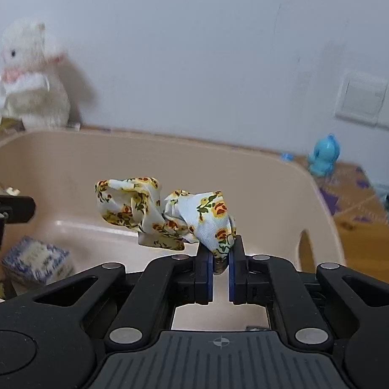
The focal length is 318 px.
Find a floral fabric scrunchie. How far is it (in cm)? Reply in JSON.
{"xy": [155, 208], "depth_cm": 12.3}
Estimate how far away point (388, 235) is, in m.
0.393
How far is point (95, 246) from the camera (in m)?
0.317
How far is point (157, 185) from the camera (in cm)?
12.6
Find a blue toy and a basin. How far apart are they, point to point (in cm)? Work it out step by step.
Blue toy: pixel (326, 153), depth ≈ 50.1 cm
Basin: pixel (180, 145), depth ≈ 29.4 cm
Difference across the image ≈ 21.4 cm
Depth difference = 50.1 - 29.4 = 20.7 cm
Straight-line distance = √(difference across the image² + depth difference²) = √(21.4² + 20.7²) = 29.8 cm
